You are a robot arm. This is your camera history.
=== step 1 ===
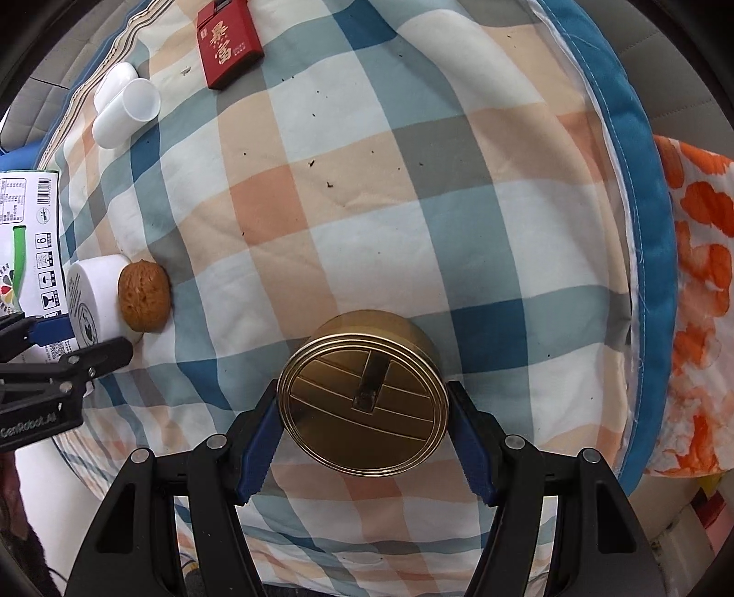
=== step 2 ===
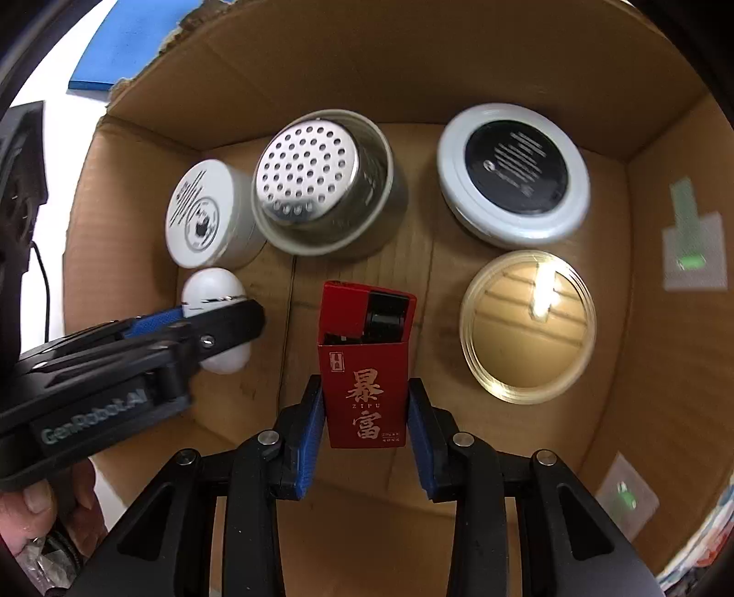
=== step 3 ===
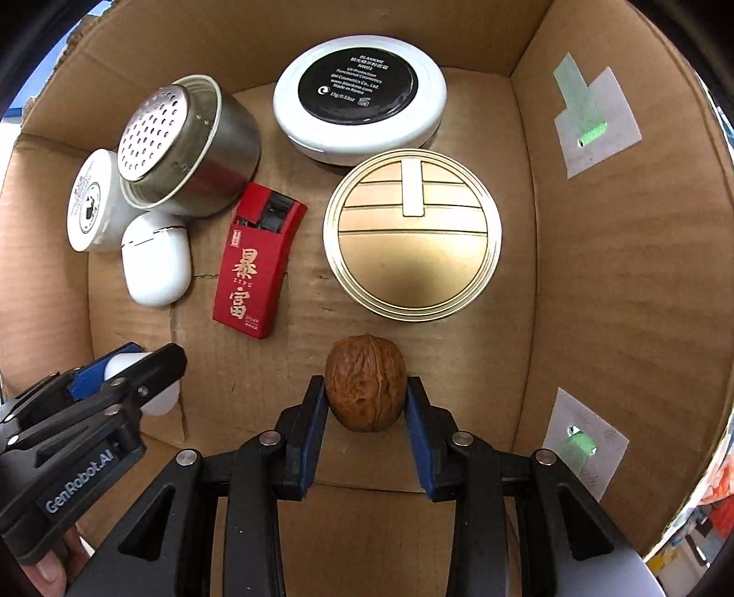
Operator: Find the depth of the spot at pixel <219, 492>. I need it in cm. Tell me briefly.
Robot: 6.2 centimetres or so.
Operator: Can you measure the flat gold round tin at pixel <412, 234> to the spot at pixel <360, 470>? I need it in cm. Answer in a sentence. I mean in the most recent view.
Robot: They're about 13.1 centimetres apart.
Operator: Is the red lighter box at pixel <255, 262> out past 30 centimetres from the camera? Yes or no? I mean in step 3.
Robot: no
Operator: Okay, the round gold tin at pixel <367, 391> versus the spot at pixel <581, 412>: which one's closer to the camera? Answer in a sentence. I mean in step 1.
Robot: The closer one is the round gold tin at pixel <367, 391>.
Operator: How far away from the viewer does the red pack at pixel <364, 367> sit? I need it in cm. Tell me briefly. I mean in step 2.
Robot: 9.9 centimetres, roughly.
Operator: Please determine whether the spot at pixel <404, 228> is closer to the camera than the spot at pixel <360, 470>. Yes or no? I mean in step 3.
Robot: yes
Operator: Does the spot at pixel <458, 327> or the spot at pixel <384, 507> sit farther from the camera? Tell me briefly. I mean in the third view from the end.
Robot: The spot at pixel <384, 507>.
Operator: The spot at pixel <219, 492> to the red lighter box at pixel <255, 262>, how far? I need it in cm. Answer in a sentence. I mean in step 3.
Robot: I get 10.5 centimetres.
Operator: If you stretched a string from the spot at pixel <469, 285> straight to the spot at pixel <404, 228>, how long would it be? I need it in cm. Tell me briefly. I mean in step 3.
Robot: Somewhere around 3.3 centimetres.
